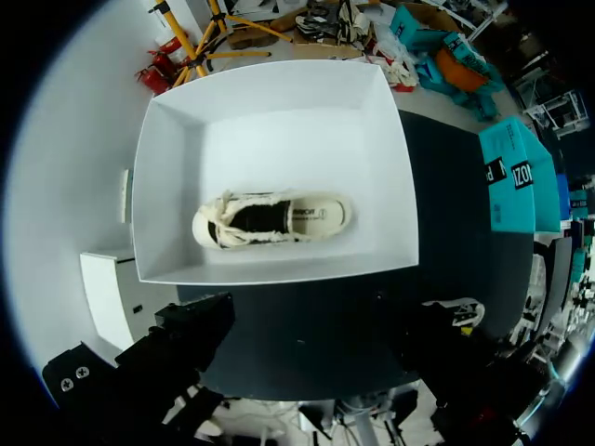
Please tell me the depth of the shoebox at (279,103) as seen from the camera.
It's 0.313 metres away.
Compute the depth of point (175,125) in camera coordinates.
I'd estimate 0.294 metres.
Taking depth into account, what's the distance between the shoebox at (279,103) and point (292,100)?
My estimate is 0.026 metres.
Camera-to-point (359,100) range?
Its depth is about 0.306 metres.
Out of point (240,229) and point (340,238), which one is the farther away?
Point (340,238) is farther.
